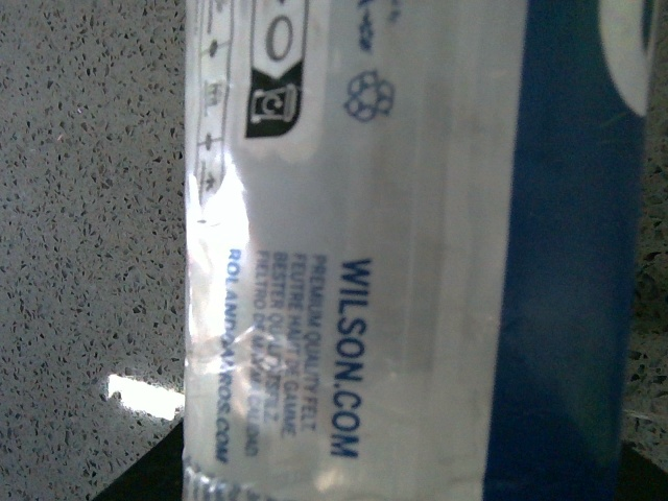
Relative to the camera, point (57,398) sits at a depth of 0.160 metres.
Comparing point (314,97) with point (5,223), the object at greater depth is point (5,223).
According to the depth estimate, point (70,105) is 0.151 metres from the camera.
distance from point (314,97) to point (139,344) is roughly 0.123 metres
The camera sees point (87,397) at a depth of 0.155 metres.
